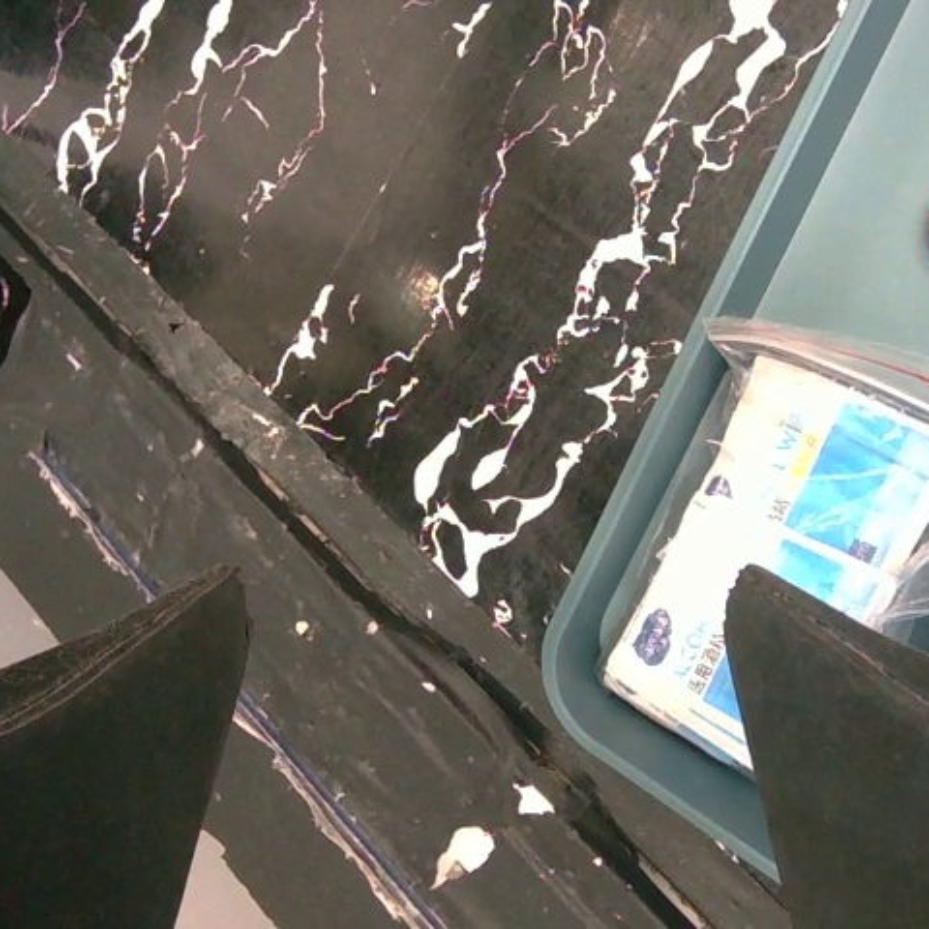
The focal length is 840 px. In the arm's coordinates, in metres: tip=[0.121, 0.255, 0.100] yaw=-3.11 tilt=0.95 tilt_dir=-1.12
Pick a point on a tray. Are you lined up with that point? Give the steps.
Tray: pixel (639, 564)
Where the gripper would land if it went straight down: (607, 543)
Gap right in the image ≈ 0.006 m
Gap up in the image ≈ -0.006 m
Image right, in the arm's axes = (cos(yaw), sin(yaw)) = (cos(-3.11), sin(-3.11)) = (-1.000, -0.032)
Image up, in the arm's axes = (-sin(yaw), cos(yaw)) = (0.032, -1.000)
Move = gap right · image right + gap up · image up = 0.006 · (-1.000, -0.032) + (-0.006) · (0.032, -1.000) = (-0.006, 0.006) m
New position = tip + move = (0.121, 0.255) + (-0.006, 0.006) = (0.115, 0.261) m
Length of the move = √((-0.006)² + 0.006²) = 0.008 m
Lined up (within 0.02 m)? 0.008 < 0.02, so yes
